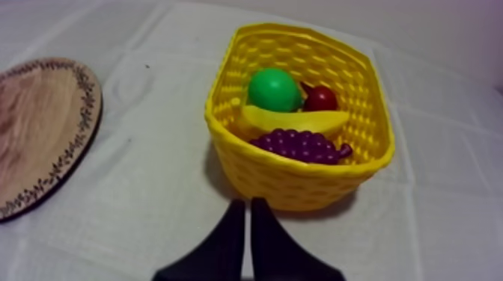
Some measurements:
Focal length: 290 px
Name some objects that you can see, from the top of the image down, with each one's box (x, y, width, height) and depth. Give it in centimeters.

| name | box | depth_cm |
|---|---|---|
| yellow basket | [205, 23, 189, 188] | 39.1 |
| round wooden board | [0, 58, 102, 164] | 34.1 |
| green ball | [249, 68, 53, 44] | 36.0 |
| red toy fruit | [300, 82, 38, 29] | 38.5 |
| yellow toy banana | [237, 105, 112, 33] | 33.2 |
| purple toy grapes | [249, 129, 104, 36] | 30.8 |

